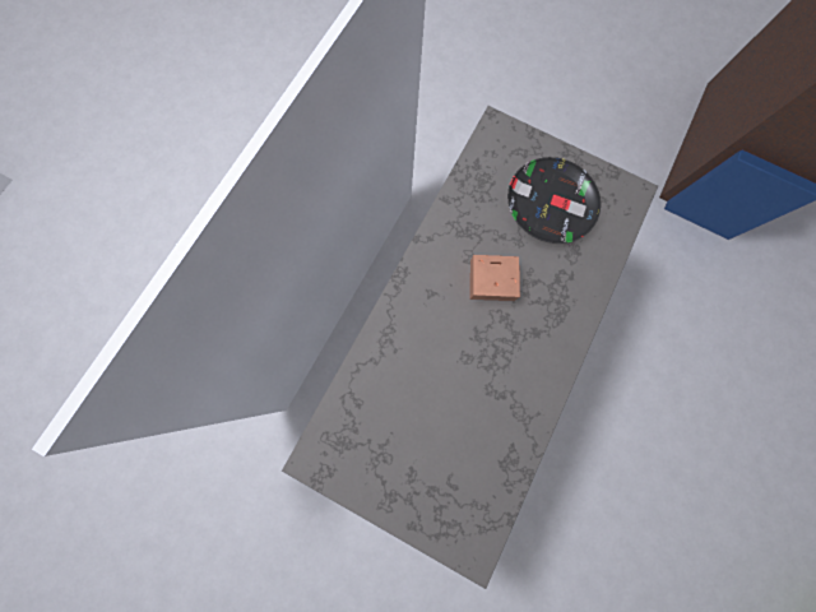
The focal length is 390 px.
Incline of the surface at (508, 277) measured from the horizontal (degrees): 4
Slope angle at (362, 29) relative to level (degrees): 90
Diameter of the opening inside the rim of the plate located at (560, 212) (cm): 24.4
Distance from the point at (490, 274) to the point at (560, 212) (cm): 28.8
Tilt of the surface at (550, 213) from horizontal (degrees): 0
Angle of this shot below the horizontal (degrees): 78
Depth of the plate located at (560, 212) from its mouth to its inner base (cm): 1.9
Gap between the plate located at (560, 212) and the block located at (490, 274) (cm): 8.0
